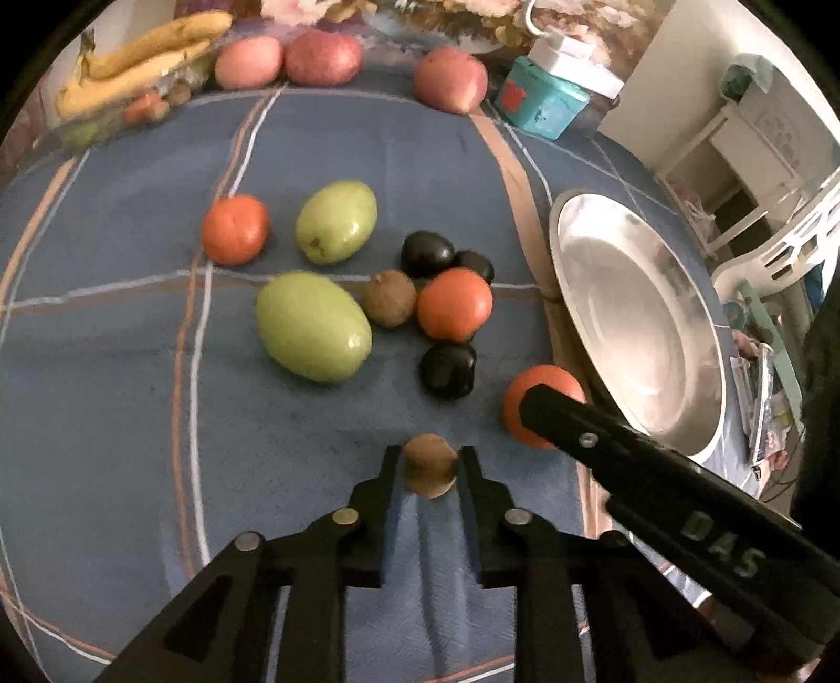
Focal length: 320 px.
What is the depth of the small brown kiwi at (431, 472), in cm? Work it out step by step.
Actual span ≈ 2.7 cm
Opposite edges: (429, 433), (433, 498)
Span in pixels = sqrt((433 - 429)^2 + (498 - 433)^2) = 65 px
Distance = focal length * actual span / span in pixels = 320 * 2.7 / 65 = 13.3 cm
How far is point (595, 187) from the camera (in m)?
0.287
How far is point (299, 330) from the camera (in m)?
0.113
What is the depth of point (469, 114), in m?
0.256
